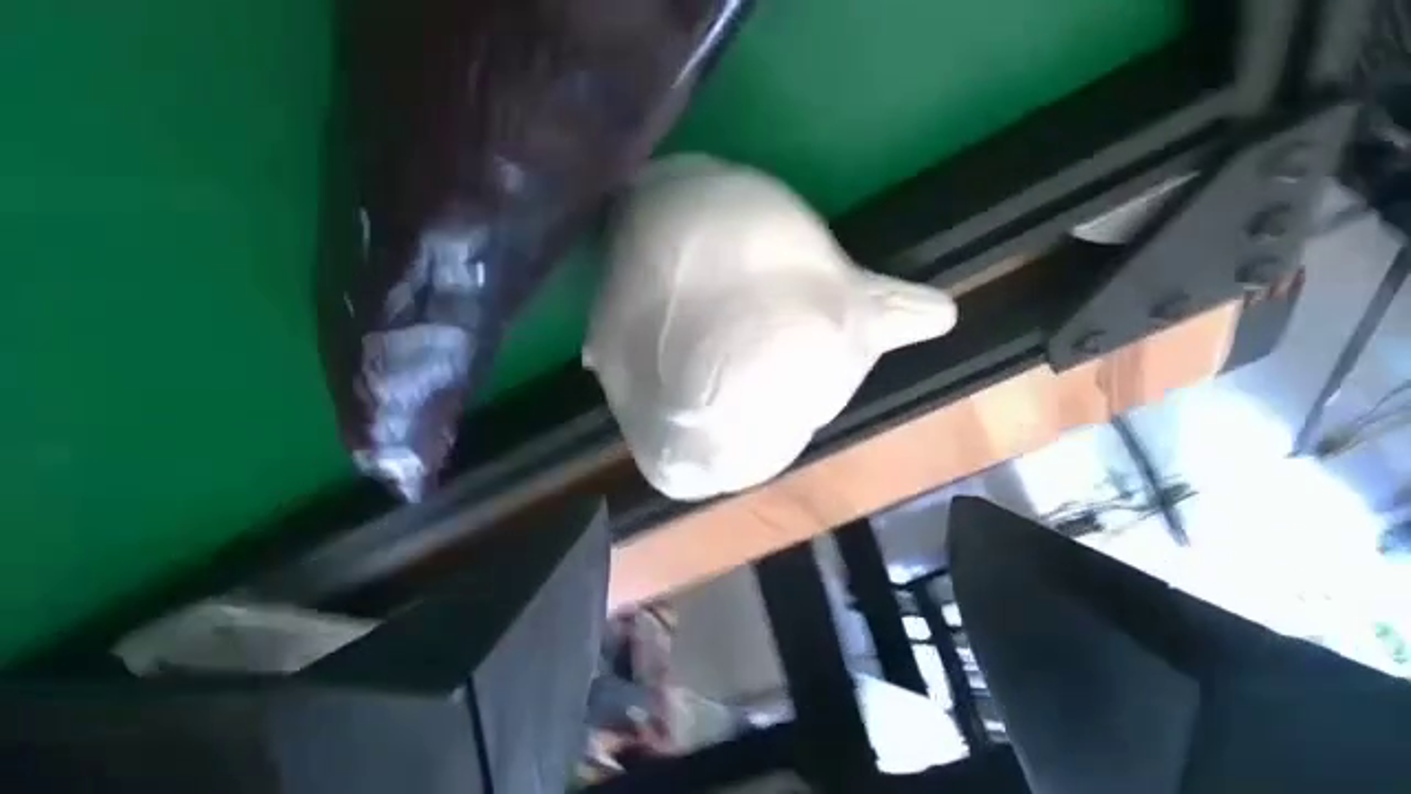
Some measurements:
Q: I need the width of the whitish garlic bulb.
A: Around 48 mm
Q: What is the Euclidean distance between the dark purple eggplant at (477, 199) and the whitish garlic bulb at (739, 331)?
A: Around 42 mm
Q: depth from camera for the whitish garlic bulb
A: Around 112 mm
